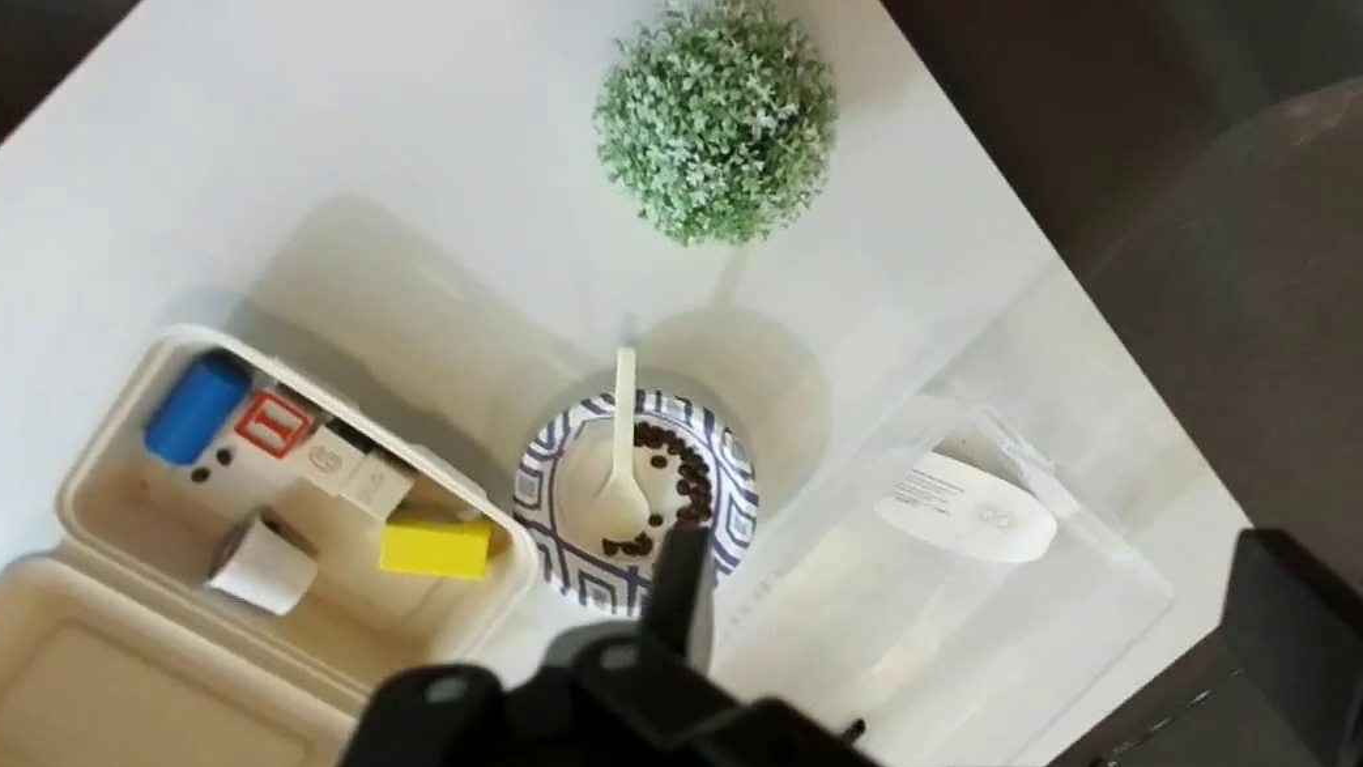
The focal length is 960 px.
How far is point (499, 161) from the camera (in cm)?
55.2
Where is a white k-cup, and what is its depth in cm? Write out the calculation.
Position in the image: (264, 569)
Edge pixels: (224, 545), (309, 587)
Span in the image = √((309 - 224)² + (587 - 545)²) = 95 px
Real span ≈ 5.3 cm
Depth = focal length × real span / span in the image = 960 × 5.3 / 95 = 53.6 cm
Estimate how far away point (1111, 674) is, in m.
0.751
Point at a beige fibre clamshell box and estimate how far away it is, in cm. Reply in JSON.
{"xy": [373, 592], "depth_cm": 62.0}
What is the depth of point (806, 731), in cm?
9.4
